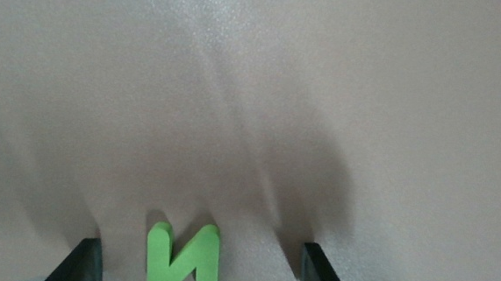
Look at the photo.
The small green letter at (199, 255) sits 2.7 cm from the gripper's fingertips.
